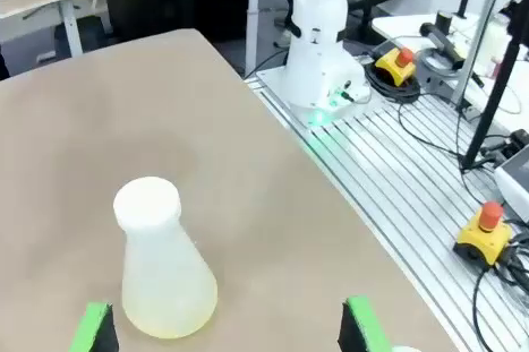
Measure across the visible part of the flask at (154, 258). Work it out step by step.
True size ≈ 6.9 cm
Edges: (124, 261), (199, 254)
Apparent size = √((199 − 124)² + (261 − 254)²) = 75 px
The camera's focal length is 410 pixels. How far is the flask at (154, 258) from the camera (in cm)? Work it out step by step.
Depth = focal length × true size ÷ apparent size = 410 × 6.9 ÷ 75 = 37.7 cm
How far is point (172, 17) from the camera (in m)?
1.91
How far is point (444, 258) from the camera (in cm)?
63.4
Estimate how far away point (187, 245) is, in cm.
35.4
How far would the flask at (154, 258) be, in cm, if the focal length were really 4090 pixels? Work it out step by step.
Depth = focal length × true size ÷ apparent size = 4090 × 6.9 ÷ 75 = 376.3 cm
